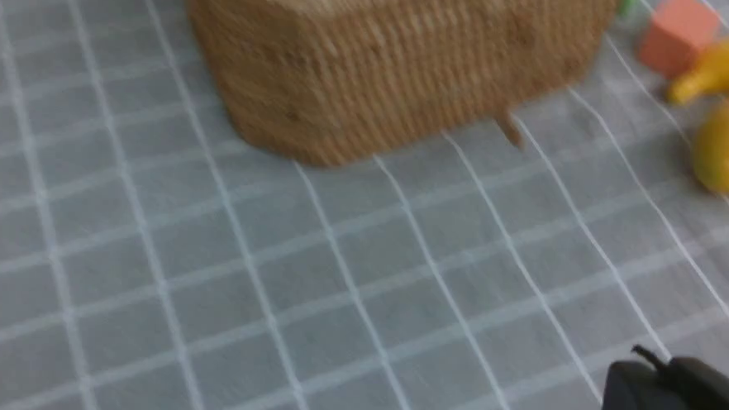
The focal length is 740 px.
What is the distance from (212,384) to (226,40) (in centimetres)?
18.2

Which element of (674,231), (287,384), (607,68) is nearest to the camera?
(287,384)

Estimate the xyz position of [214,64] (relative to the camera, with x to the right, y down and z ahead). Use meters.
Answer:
(-0.088, -0.082, 0.442)

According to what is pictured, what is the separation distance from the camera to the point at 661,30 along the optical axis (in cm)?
50.9

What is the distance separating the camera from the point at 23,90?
1.563 feet

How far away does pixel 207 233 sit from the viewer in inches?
16.74

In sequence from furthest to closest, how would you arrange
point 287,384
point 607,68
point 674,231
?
point 607,68, point 674,231, point 287,384

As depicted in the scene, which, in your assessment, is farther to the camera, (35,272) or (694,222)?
(694,222)

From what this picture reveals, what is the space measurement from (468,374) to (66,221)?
239 millimetres

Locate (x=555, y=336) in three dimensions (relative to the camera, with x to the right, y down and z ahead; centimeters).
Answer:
(10.3, 7.2, 40.3)

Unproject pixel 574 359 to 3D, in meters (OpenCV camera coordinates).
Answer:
(0.112, 0.082, 0.396)

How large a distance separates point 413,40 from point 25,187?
0.781ft

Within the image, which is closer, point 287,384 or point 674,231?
point 287,384

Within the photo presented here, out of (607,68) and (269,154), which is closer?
(269,154)

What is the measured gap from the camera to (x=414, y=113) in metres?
0.455

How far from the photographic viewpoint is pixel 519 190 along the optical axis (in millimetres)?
461

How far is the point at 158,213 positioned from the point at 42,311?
81mm

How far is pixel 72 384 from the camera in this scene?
0.369 meters

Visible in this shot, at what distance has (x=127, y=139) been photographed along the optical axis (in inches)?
18.13

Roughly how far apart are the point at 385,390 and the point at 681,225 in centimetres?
21.4

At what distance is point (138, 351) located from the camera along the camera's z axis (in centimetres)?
38.1

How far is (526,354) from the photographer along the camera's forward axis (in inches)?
15.61

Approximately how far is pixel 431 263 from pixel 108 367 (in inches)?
7.13
